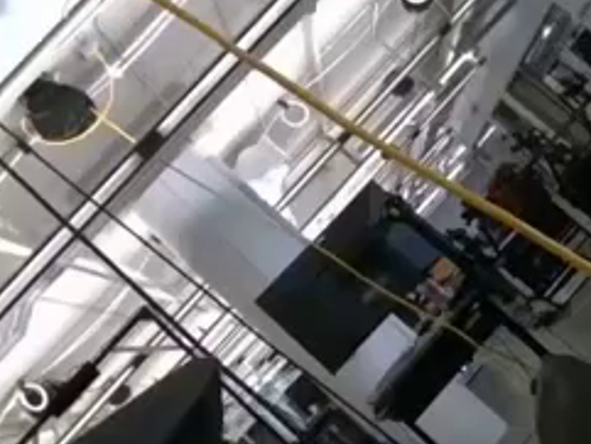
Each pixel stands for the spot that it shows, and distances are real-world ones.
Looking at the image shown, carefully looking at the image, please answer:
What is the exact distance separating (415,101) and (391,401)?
301.1 centimetres

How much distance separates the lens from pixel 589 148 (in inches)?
198.79

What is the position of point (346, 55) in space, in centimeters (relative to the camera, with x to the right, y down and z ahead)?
(33.6, -107.7, 520.3)

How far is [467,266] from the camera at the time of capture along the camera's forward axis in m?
2.53

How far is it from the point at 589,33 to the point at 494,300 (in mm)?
3095

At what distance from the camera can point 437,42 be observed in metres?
5.25

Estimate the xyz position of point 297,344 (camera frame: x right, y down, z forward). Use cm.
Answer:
(0.9, 40.8, 262.5)

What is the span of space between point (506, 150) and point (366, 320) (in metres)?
2.89

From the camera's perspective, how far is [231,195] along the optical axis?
4.11 m

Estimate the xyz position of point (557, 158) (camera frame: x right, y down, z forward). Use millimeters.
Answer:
(1668, -401, 5051)

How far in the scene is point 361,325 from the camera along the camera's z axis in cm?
260.8

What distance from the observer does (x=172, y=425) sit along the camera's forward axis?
81mm

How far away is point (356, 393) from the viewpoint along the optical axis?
2.60m

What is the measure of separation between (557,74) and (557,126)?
12.83 inches

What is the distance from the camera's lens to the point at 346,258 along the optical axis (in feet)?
8.69

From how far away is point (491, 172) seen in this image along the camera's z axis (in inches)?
202.12
